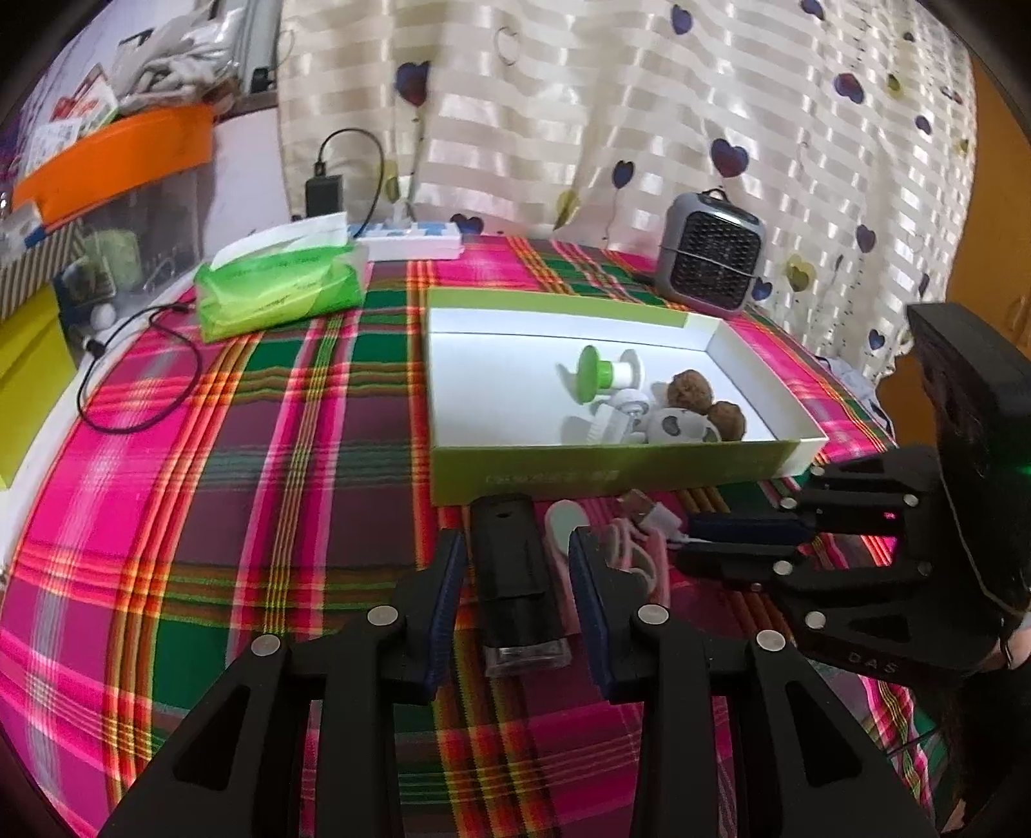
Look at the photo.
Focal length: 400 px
Q1. If you swept your gaze across the photo from one side edge to the other, which edge, right or left, should you start from to reach the green tissue pack as early as possible?
A1. left

Q2. Which way would a fan aimed from the black charger at the black flashlight push the air, left or right as seen by the camera?
A2. right

Q3. Suppose a laser rangefinder on the camera measures both. Which reflection returns sooner, the green-and-white spool or the white power strip?
A3. the green-and-white spool

Q4. Which of the black flashlight or the grey mini fan sits with a smaller gap to the image's upper border?
A4. the grey mini fan

Q5. To get the green tissue pack sliding away from the black flashlight, which side of it do I hit, left or right, camera view?
A5. right

Q6. Would a person facing the camera see the grey mini fan to the left of the black charger?
A6. yes

